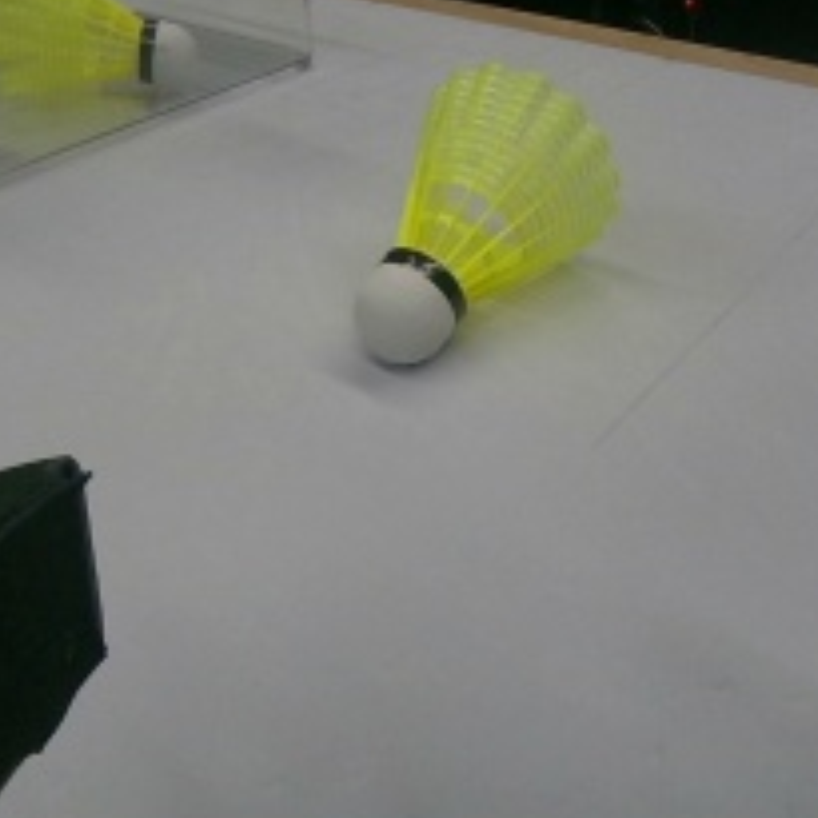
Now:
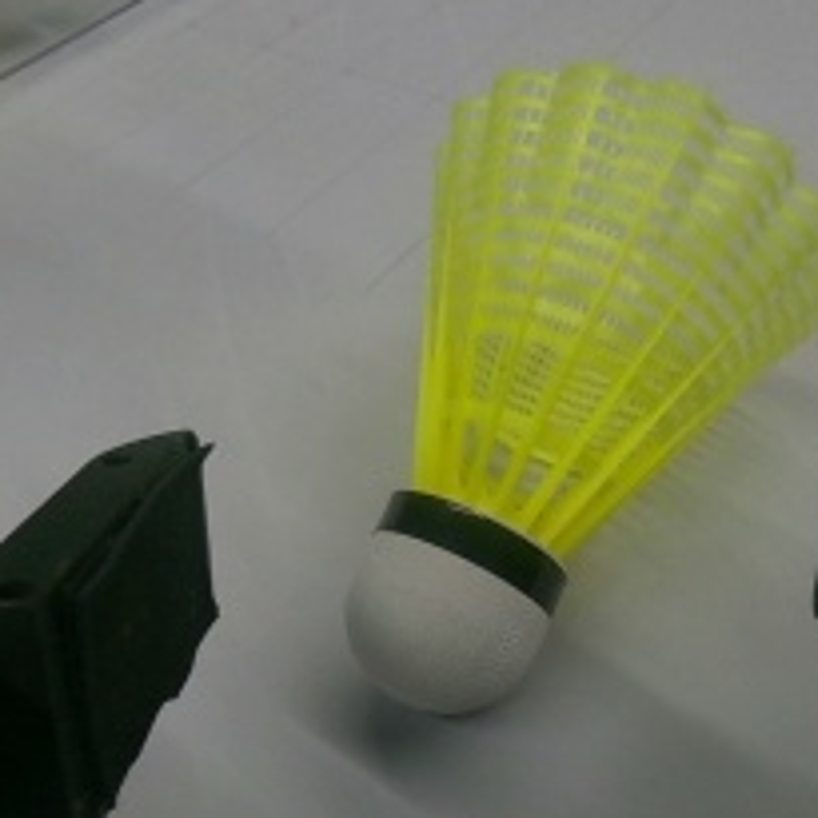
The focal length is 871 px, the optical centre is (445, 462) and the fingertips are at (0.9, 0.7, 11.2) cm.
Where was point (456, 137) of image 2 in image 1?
[430, 108]
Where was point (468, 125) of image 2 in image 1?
[436, 100]
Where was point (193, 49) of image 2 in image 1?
[287, 107]
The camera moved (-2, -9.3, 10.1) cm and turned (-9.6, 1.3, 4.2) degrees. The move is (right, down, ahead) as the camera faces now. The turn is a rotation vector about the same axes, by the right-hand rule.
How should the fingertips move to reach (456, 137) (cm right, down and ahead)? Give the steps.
Match in image 1: (430, 108)
Lens distortion: small
With the camera's turn undone = (430, 108) rotated by (9.6, -1.3, -4.2) degrees = (374, -74)
Parallax in y = -74 − 137 = -211 px
Pixels from centre = -74 − 462 = -536 px
Depth = (focal length × move down − pixels from centre × move ahead) / parallax = (871 × (-9.3) − (-536) × 10.1) / (-211) = (-8100.3 − (-5413.6)) / (-211) = -2686.7 / (-211) = 12.7 cm
Right of the camera = (x − centre x) × depth / focal length = (456 − 445) × 12.7 / 871 = 0.2 cm
Down from the camera = (y − centre y) × depth / focal length = (137 − 462) × 12.7 / 871 = -4.7 cm
From the fingertips = (right, down, depth) − fingertips = (0.2, -4.7, 12.7) − (0.9, 0.7, 11.2) = (-0.7, -5.4, 1.5) cm
Between the fingers? no
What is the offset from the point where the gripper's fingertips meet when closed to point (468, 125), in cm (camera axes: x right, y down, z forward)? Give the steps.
Match in image 1: (436, 100)
Lens distortion: small
With the camera's turn undone = (436, 100) rotated by (9.6, -1.3, -4.2) degrees = (380, -84)
Parallax in y = -84 − 125 = -209 px
Pixels from centre = -84 − 462 = -546 px
Depth = (focal length × move down − pixels from centre × move ahead) / parallax = (871 × (-9.3) − (-546) × 10.1) / (-209) = (-8100.3 − (-5514.6)) / (-209) = -2585.7 / (-209) = 12.4 cm
Right of the camera = (x − centre x) × depth / focal length = (468 − 445) × 12.4 / 871 = 0.3 cm
Down from the camera = (y − centre y) × depth / focal length = (125 − 462) × 12.4 / 871 = -4.8 cm
From the fingertips = (right, down, depth) − fingertips = (0.3, -4.8, 12.4) − (0.9, 0.7, 11.2) = (-0.6, -5.5, 1.2) cm
Between the fingers? no
